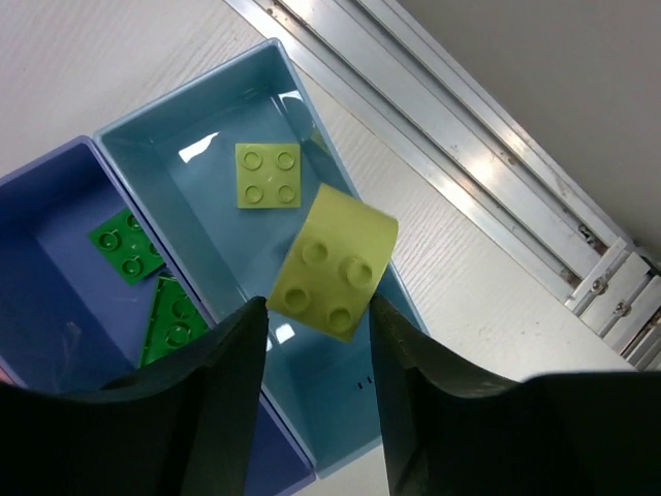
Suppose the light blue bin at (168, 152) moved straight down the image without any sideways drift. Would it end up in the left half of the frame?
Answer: yes
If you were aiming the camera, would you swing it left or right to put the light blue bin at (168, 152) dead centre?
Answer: left
